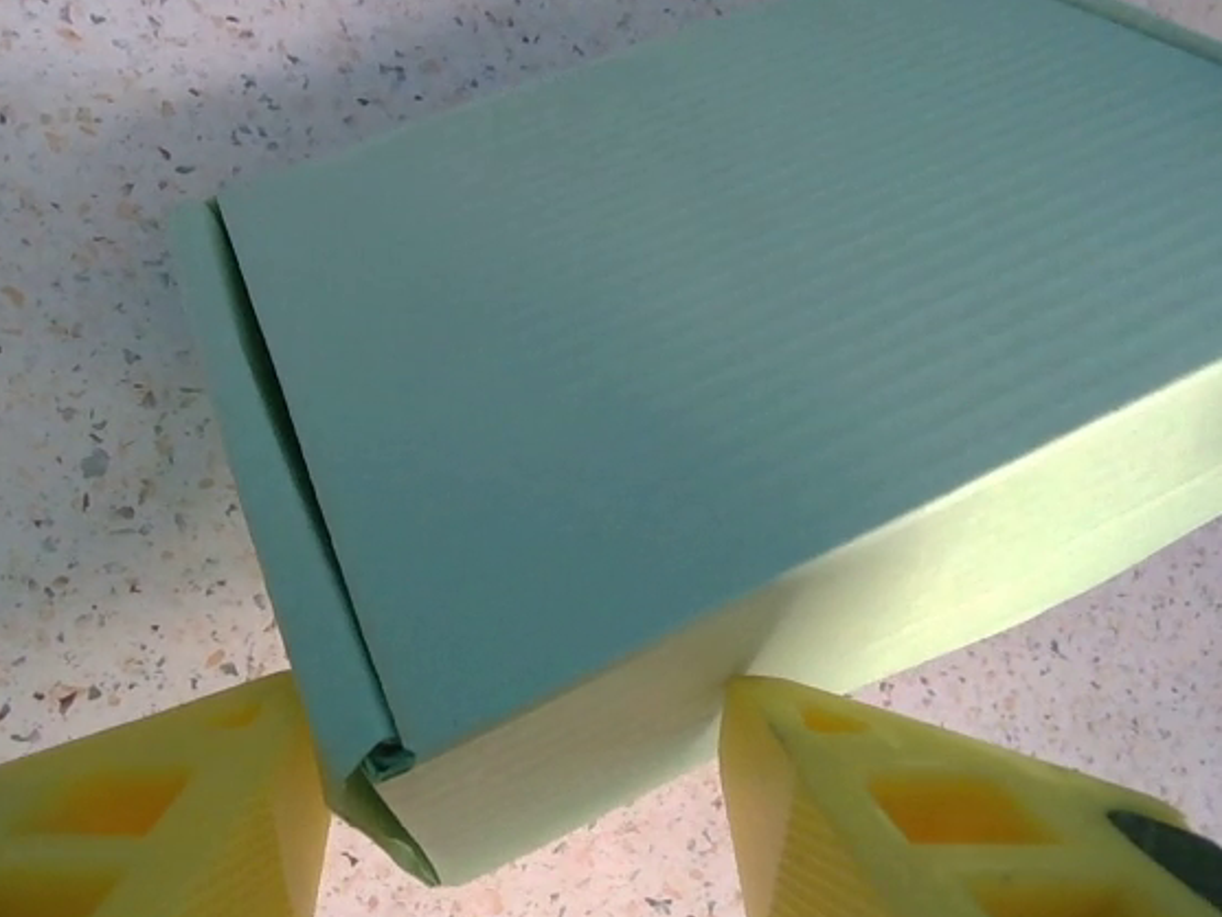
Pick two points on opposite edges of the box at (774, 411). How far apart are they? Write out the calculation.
Physical size ≈ 10.4 cm
Edges: (649, 45), (868, 684)
Size in the image = √((868 − 649)² + (684 − 45)²) = 675 px
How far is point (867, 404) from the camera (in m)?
0.089
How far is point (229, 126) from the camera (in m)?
0.171
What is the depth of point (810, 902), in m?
0.067
